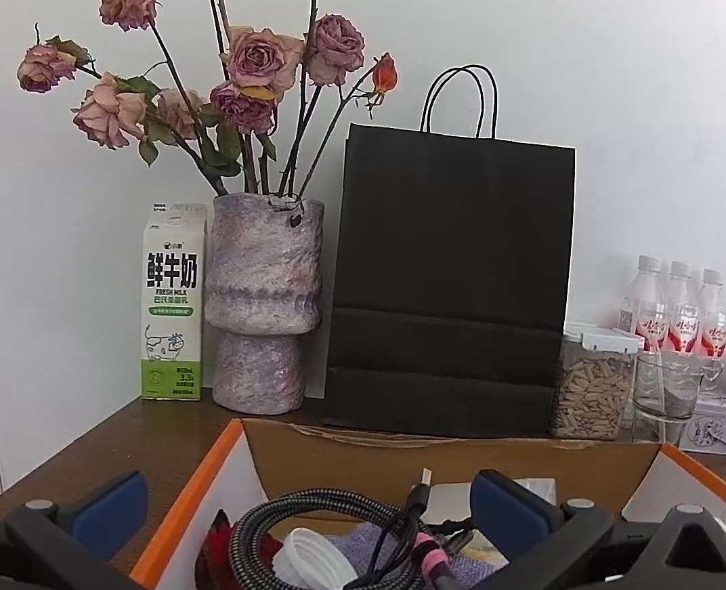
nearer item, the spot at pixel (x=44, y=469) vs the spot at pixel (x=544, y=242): The spot at pixel (x=44, y=469).
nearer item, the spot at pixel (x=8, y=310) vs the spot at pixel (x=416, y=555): The spot at pixel (x=416, y=555).
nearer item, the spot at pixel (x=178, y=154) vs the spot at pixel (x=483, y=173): The spot at pixel (x=483, y=173).
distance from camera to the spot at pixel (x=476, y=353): 53.4 cm.
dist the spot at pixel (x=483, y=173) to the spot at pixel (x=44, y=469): 51.9 cm.
